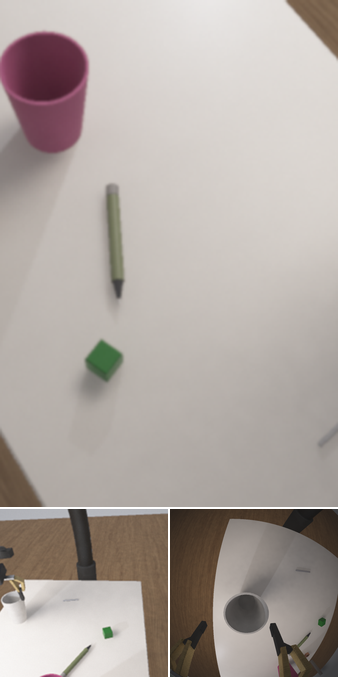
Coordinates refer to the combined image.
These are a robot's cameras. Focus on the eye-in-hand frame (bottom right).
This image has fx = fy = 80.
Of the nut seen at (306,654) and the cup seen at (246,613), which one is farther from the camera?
the nut
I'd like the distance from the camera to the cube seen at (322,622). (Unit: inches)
8.7 in
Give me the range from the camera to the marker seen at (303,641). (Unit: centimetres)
23.8 cm
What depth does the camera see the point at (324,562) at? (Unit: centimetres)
21.6 cm
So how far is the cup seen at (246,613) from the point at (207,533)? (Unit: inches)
60.3 in
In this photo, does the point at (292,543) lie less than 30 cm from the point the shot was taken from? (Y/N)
Y
